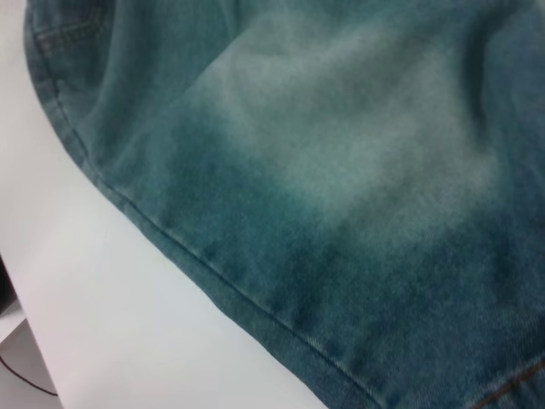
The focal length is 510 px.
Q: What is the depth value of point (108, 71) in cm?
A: Depth: 36.6 cm.
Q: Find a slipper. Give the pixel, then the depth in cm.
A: I can't answer that: there isn't a slipper in the photo.
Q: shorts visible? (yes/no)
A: yes
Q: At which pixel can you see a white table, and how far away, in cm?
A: (102, 325), 29.4 cm
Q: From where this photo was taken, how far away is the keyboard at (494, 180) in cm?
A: There isn't a keyboard in this view.
